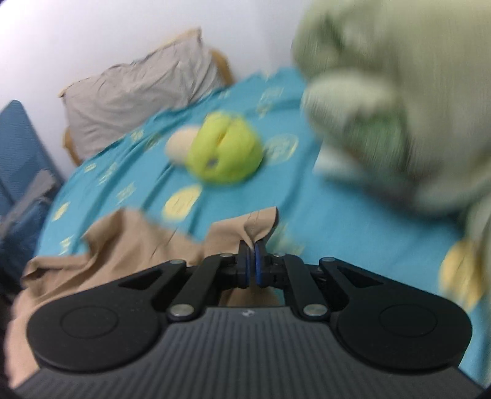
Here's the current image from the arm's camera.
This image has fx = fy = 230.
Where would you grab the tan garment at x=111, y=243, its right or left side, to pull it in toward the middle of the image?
right
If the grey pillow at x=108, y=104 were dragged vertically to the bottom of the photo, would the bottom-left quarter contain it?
yes
